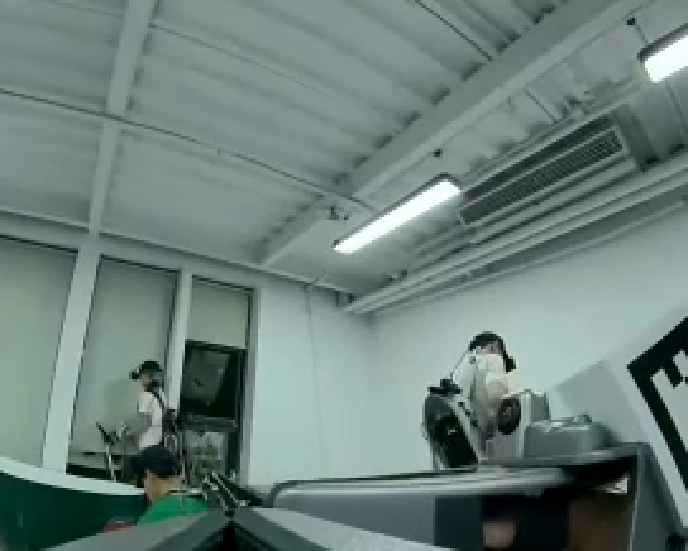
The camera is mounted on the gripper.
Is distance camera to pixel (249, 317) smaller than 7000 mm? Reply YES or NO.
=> YES
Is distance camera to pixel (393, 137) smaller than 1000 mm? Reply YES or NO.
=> NO
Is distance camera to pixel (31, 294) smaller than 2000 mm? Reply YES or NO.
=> NO
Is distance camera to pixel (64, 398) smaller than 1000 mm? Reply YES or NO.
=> NO
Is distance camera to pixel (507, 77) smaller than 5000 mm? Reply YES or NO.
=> YES
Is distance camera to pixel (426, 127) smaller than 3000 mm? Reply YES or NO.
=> YES
